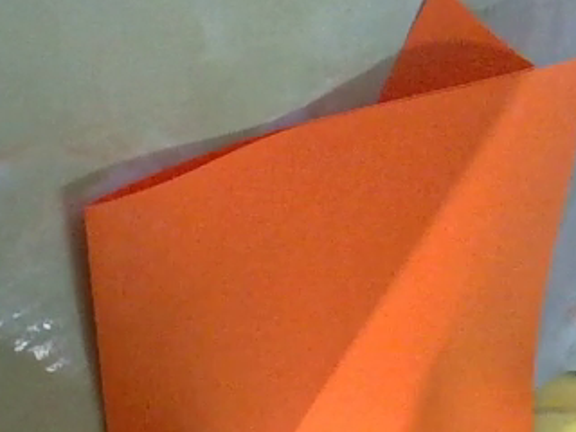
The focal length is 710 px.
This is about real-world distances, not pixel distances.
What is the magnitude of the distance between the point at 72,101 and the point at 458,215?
7.0 centimetres

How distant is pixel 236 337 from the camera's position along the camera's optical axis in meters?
0.083

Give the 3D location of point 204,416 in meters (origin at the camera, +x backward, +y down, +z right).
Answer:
(-0.081, 0.024, -0.010)

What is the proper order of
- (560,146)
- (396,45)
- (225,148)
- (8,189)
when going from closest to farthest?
(8,189)
(225,148)
(396,45)
(560,146)

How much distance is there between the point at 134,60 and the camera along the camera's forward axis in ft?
0.212

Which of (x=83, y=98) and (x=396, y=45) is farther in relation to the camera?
(x=396, y=45)

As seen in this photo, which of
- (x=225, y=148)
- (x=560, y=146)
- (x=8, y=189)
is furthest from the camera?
(x=560, y=146)

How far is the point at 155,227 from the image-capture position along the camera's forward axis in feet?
0.229

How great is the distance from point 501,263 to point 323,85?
0.057 meters

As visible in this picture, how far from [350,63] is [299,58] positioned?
11 millimetres

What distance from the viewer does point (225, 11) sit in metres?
0.073

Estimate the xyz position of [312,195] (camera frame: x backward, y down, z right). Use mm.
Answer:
(-88, -2, 3)

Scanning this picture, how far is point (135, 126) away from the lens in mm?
66

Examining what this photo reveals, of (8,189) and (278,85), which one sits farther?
(278,85)

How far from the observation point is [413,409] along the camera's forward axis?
0.119m

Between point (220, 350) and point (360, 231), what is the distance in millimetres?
27

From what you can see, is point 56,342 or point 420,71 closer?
point 56,342

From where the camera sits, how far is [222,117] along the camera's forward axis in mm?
76

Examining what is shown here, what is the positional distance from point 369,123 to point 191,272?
3.3 cm

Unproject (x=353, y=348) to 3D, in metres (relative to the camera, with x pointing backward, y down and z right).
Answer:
(-0.101, 0.019, 0.009)

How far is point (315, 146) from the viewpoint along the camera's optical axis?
8.7cm

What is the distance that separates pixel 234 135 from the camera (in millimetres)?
78

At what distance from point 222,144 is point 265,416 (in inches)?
1.43
